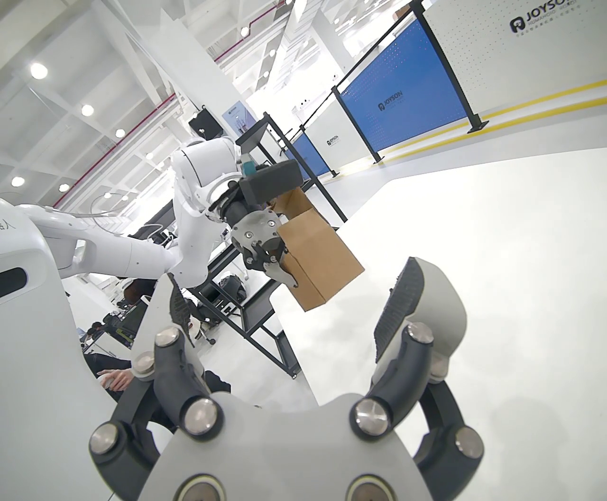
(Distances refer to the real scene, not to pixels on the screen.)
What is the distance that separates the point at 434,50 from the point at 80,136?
494.4cm

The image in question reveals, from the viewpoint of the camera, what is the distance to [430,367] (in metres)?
0.07

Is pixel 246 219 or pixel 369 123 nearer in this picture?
pixel 246 219

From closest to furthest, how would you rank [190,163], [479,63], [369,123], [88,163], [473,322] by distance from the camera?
[473,322] → [190,163] → [479,63] → [369,123] → [88,163]

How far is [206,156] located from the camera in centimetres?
35.2

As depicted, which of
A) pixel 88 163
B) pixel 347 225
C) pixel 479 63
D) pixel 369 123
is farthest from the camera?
pixel 88 163

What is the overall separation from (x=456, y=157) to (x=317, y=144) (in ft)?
9.75

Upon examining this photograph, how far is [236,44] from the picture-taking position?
12.522ft

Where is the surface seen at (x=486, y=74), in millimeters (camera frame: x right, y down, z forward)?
(1614, -1510, 1776)

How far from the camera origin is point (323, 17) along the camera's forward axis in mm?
3765

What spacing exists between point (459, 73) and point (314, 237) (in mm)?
2723

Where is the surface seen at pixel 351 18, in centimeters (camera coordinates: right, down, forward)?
(101.3, -434.5, 395.3)

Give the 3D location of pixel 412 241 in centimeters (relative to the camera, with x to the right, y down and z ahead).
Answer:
(24.2, -1.6, 47.9)

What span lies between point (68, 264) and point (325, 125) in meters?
4.26

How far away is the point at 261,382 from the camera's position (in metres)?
1.30

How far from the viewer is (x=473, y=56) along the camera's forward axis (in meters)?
1.77

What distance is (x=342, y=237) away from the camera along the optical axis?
0.72 metres

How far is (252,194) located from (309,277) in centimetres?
12.3

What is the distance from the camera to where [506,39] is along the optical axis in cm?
150.3

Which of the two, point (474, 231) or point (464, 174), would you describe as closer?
point (474, 231)

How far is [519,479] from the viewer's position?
0.16m

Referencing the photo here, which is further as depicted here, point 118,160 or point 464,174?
point 118,160

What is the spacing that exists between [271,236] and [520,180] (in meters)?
0.46
